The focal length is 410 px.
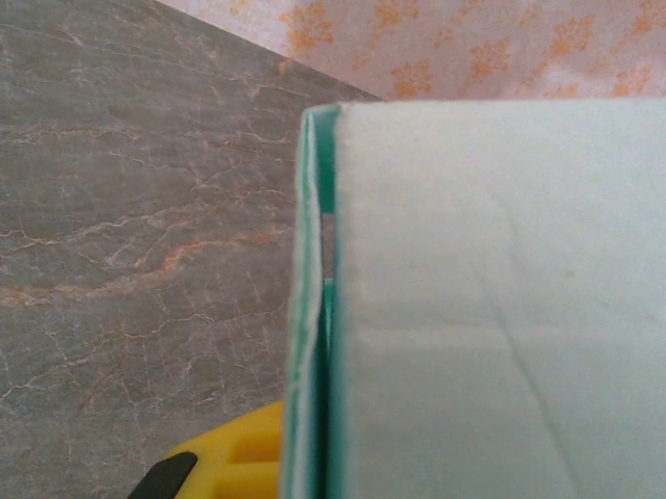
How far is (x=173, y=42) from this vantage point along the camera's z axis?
35.0cm

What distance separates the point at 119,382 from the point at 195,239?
0.09 m

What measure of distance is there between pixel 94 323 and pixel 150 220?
0.07 metres

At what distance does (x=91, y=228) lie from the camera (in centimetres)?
22.3

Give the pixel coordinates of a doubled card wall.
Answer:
(312, 312)

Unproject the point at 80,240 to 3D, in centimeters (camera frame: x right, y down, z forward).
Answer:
(-13.2, -0.5, 21.6)

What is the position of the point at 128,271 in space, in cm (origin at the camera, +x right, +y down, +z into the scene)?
(-10.8, 1.2, 22.0)

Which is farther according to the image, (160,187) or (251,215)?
(251,215)

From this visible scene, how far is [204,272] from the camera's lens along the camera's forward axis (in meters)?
0.24

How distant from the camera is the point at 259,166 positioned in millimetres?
319

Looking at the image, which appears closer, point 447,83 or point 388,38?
point 388,38

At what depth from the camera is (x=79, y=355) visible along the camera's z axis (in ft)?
0.61

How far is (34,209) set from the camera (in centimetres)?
21.3

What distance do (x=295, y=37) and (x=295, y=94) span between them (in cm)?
6.9

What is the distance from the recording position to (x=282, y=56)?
0.43 meters

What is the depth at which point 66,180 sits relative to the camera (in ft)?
0.76

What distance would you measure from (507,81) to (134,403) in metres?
0.53

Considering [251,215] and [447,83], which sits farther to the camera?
[447,83]
